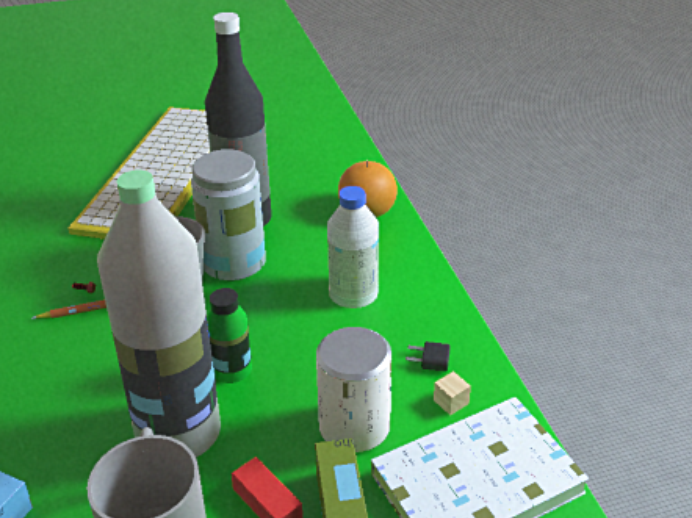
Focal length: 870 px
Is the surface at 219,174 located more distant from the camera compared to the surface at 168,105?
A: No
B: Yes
A
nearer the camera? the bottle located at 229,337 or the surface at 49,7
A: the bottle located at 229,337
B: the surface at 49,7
A
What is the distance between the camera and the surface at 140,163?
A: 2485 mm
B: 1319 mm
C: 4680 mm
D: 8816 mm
B
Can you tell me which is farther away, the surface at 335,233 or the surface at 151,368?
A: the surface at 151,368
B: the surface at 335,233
B
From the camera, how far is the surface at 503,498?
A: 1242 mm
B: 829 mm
B
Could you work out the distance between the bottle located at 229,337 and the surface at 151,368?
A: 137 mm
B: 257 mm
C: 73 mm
A
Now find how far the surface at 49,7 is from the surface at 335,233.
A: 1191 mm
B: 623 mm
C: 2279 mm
A
